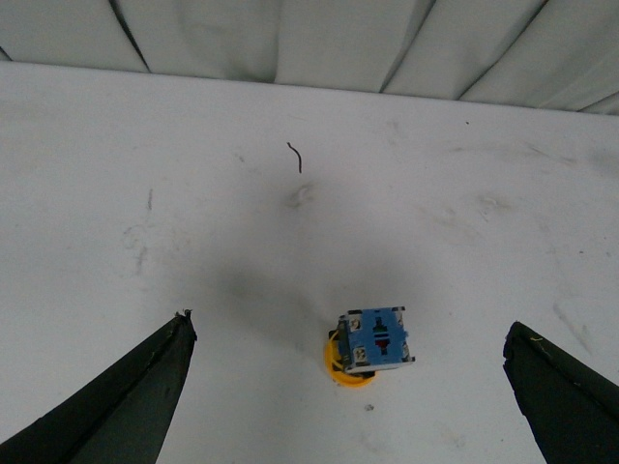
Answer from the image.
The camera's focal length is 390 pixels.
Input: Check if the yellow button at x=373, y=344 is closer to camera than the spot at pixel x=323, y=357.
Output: yep
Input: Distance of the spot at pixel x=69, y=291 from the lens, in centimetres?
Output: 26.5 cm
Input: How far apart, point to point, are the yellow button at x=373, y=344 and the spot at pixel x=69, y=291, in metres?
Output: 0.211 m
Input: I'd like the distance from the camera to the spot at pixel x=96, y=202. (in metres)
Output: 0.299 m
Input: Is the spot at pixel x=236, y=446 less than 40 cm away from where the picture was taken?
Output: yep
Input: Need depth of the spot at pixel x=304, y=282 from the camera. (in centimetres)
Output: 28.9 cm
